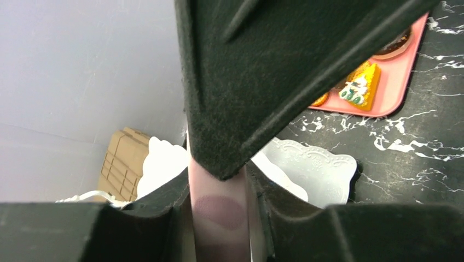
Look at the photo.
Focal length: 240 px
Prompt: Determine how far the end effector tips are from the pink rectangular tray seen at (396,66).
A. 37.6 centimeters
B. 19.2 centimeters
Response: A

